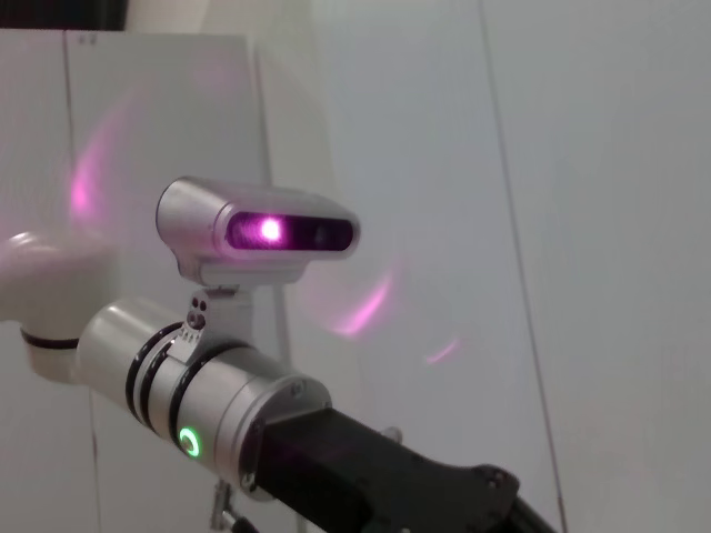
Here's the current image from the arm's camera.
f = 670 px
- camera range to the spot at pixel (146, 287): 1098 mm
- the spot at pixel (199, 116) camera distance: 1181 mm
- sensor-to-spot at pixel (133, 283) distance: 1094 mm
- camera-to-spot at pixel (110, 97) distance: 1149 mm
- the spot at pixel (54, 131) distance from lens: 1111 mm
